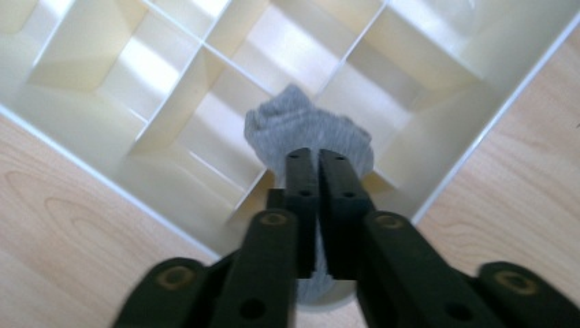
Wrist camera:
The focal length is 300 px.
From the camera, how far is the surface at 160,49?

0.182 metres

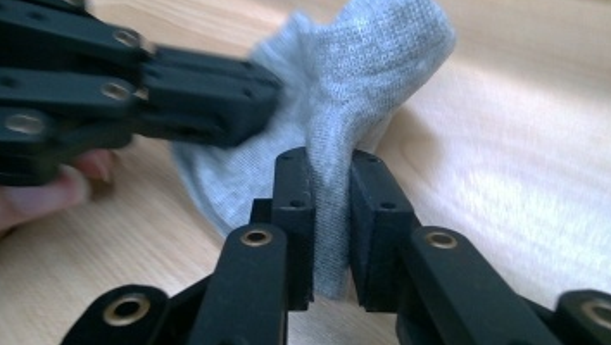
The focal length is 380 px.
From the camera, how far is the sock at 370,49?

0.083 metres

